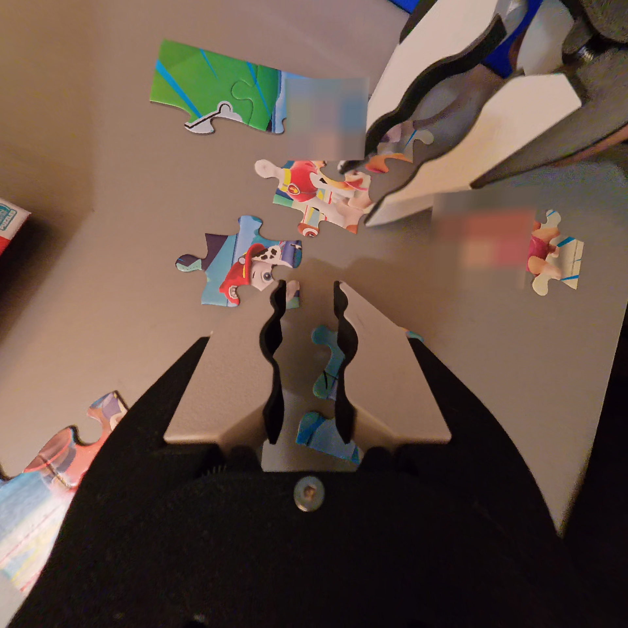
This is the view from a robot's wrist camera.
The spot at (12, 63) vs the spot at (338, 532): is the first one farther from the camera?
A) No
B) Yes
B)

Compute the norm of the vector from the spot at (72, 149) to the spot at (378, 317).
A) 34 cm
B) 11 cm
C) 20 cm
C)

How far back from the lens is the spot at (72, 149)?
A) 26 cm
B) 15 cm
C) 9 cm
B)

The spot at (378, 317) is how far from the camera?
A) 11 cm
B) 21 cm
A)

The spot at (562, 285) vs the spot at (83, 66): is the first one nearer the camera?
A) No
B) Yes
A)

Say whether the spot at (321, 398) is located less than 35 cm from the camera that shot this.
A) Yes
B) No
A)

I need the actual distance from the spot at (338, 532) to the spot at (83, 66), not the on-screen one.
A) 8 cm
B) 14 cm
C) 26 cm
C)

